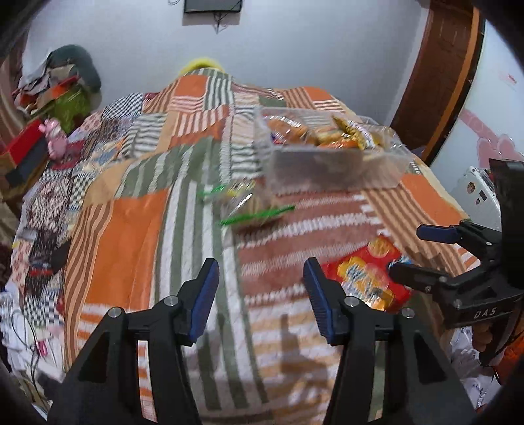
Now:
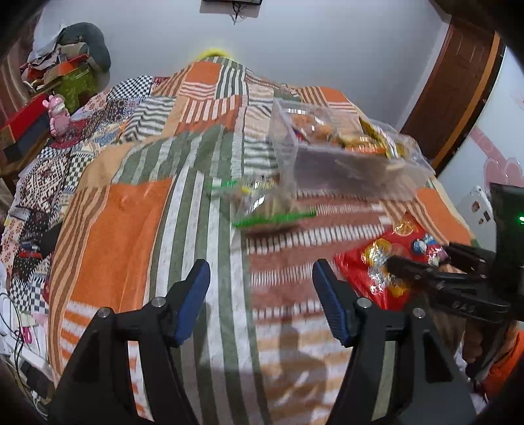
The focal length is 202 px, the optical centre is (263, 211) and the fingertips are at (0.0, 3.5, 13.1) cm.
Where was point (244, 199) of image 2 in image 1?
[230, 201]
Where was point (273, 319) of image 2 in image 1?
[264, 303]
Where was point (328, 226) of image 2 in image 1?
[310, 218]
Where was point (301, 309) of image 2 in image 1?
[287, 292]
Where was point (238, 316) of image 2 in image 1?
[232, 303]
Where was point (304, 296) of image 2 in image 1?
[290, 281]
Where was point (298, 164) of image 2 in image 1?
[276, 165]
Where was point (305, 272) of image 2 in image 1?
[290, 260]
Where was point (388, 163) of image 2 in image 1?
[364, 154]
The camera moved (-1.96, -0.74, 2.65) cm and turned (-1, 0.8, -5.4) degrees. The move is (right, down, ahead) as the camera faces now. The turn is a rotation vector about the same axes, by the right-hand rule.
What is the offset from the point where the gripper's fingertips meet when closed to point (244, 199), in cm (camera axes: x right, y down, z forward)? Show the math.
Match in image 1: (230, 201)
Lens distortion: small
Corrected for the turn = (230, 201) rotated by (1, -0.8, 5.4) degrees = (228, 194)
Shift in x = 228 - 244 = -16 px
Pixels from centre = 228 - 263 = -35 px
Depth = (focal length * move right - pixels from centre * move ahead) / shift = (202 * (-1.96) - (-35) * 2.65) / (-16) = (-395.92 - (-92.75)) / (-16) = -303.17 / (-16) = 18.9 cm
Right of the camera = (x - centre x) * depth / focal length = (244 - 263) * 18.9 / 202 = -1.8 cm
Down from the camera = (y - centre y) * depth / focal length = (199 - 211) * 18.9 / 202 = -1.1 cm
Offset = (right, down, depth) - fingertips = (-1.8, -1.1, 18.9) - (0.0, 3.5, 13.1) = (-1.8, -4.6, 5.8) cm
If I closed now, would that point be between the fingertips? no
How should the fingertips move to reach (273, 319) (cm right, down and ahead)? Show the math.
Match in image 1: (264, 303)
Lens distortion: too large to triangulate
Depth ≈ 16.0 cm
Right of the camera ≈ 1.0 cm
Down from the camera ≈ 9.6 cm
Offset = (right, down, depth) - fingertips = (1.0, 9.6, 16.0) - (0.0, 3.5, 13.1) = (1.0, 6.1, 2.9) cm
If I closed now, would that point be between the fingertips? no
